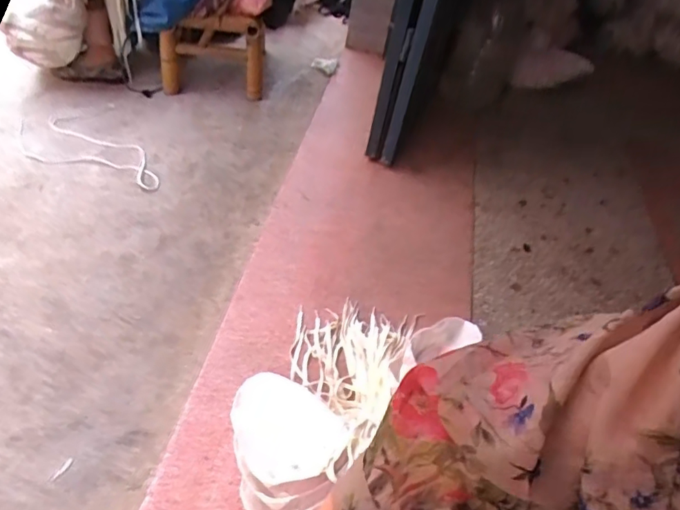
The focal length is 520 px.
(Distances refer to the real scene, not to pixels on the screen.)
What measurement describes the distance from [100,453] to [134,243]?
1.579ft

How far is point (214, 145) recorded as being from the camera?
4.996 feet

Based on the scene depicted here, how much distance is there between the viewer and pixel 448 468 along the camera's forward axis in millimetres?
276

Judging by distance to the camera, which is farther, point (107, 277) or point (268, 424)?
point (107, 277)

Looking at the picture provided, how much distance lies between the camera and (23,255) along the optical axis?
1143mm

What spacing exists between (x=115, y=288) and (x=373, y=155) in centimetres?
81.5

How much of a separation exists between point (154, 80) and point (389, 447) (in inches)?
68.68

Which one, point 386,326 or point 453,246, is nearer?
point 386,326

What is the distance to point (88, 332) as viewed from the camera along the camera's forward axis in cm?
102.0

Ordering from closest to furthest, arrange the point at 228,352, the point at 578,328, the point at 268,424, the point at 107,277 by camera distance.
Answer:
the point at 578,328
the point at 268,424
the point at 228,352
the point at 107,277

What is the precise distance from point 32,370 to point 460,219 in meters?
1.035

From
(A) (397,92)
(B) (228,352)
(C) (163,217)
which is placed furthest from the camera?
(A) (397,92)

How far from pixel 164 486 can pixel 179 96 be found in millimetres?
1195

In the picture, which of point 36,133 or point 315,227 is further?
point 36,133

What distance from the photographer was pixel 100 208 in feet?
4.131

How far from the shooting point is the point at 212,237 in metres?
1.244

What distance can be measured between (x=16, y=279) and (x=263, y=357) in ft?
1.811

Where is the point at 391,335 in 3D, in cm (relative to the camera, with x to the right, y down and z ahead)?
(10.6, 16.6, 108.4)

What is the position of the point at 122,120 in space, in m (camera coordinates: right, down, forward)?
(-0.619, -0.383, 1.504)

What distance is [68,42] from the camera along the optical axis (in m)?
1.474

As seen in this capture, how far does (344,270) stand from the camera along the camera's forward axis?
1215mm

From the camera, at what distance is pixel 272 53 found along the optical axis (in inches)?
78.63

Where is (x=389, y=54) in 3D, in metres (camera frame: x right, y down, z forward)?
(0.124, -0.499, 1.303)
